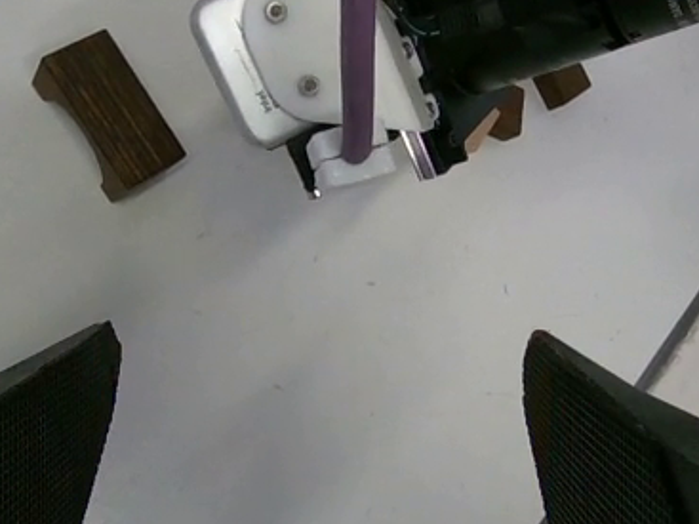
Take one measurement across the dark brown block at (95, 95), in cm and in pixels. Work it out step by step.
Physical size ~ 5.9 cm
Edges: (64, 49), (149, 177)
Apparent size = sqrt((149 - 64)**2 + (177 - 49)**2) = 154 px
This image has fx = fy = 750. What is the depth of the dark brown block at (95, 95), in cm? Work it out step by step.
Depth = focal length * physical size / apparent size = 750 * 5.9 / 154 = 28.7 cm
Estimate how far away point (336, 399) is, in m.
0.359
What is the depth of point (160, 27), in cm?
33.9
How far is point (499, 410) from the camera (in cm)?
40.7
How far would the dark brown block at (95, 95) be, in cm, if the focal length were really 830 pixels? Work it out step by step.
Depth = focal length * physical size / apparent size = 830 * 5.9 / 154 = 31.8 cm
